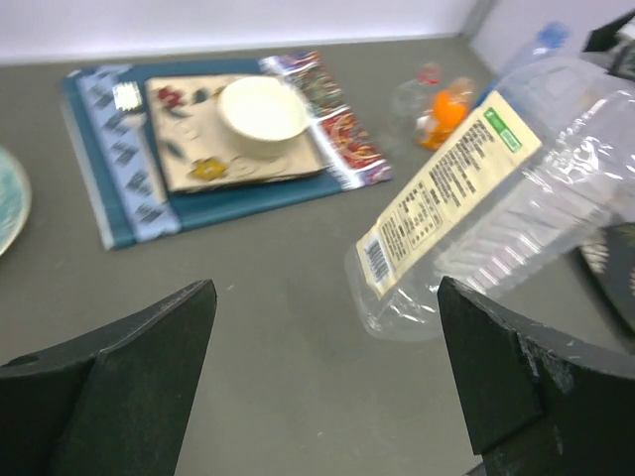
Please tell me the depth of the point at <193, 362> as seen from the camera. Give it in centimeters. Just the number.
12.7
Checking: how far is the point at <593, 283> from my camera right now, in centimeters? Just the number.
59.2
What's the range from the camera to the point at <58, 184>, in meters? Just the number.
0.458
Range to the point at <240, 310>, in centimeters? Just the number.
43.6
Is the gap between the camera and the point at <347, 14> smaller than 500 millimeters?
No
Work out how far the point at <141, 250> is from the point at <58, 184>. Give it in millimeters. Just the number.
134
